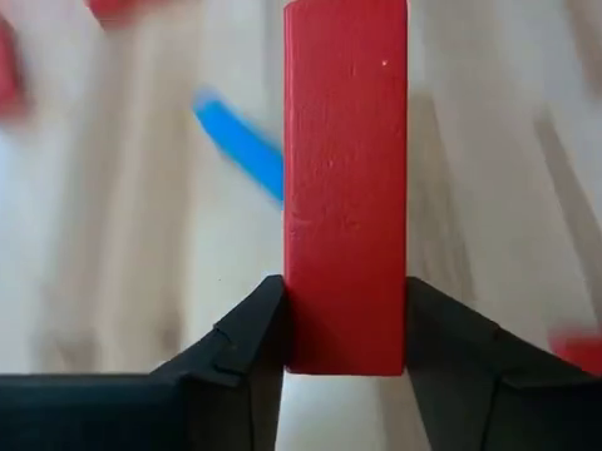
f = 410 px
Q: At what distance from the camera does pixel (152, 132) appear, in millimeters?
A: 231 mm, roughly.
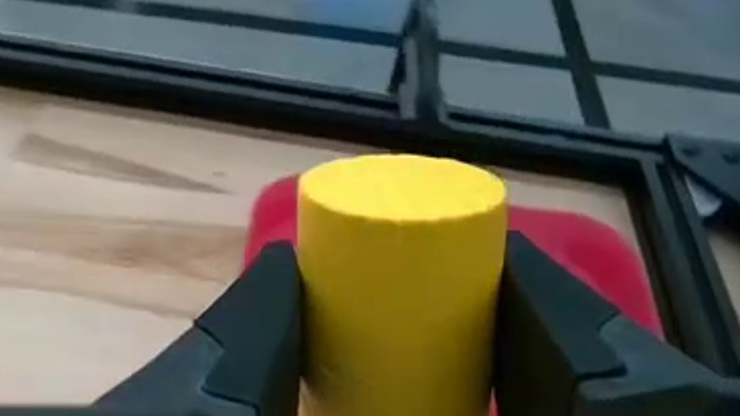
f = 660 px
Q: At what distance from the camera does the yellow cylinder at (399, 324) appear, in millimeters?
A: 84 mm, roughly.
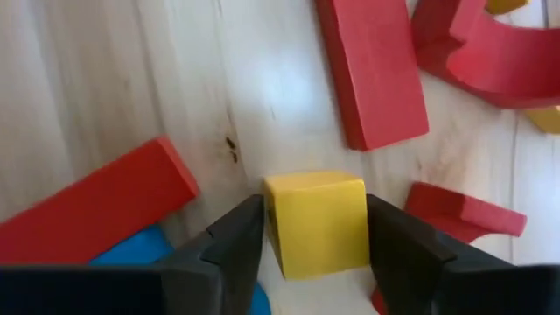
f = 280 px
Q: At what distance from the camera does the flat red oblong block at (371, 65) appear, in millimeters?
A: 104 mm, roughly.
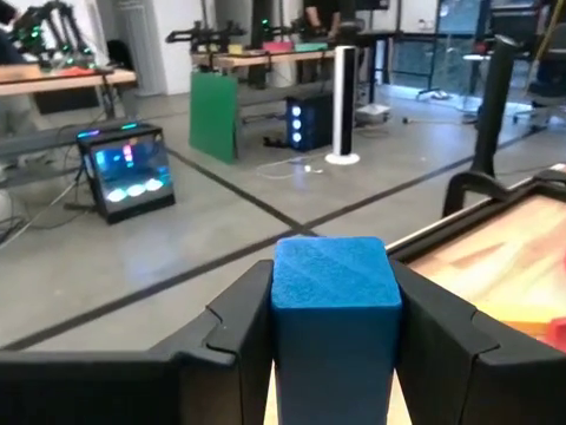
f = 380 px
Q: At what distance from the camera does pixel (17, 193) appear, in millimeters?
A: 2821 mm, roughly.
